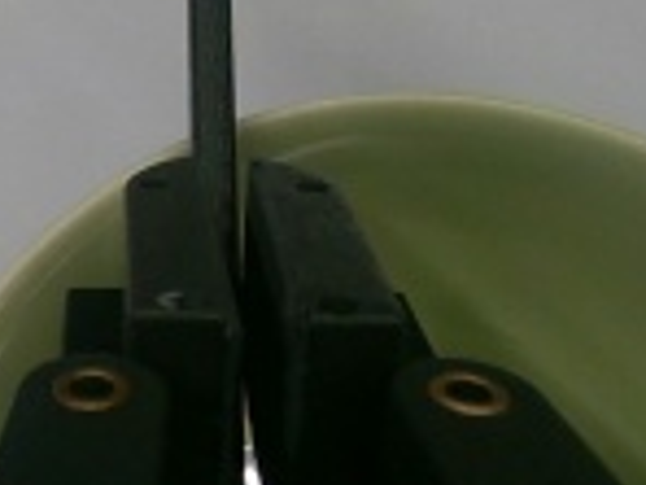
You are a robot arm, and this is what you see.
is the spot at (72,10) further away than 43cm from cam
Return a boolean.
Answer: false
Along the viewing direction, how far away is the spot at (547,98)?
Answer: The camera is 20.9cm from the spot at (547,98).
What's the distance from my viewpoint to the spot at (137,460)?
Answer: The depth is 6.2cm.
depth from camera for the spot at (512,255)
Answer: Approximately 14.3cm.
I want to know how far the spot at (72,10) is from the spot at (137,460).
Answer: Around 17.9cm.
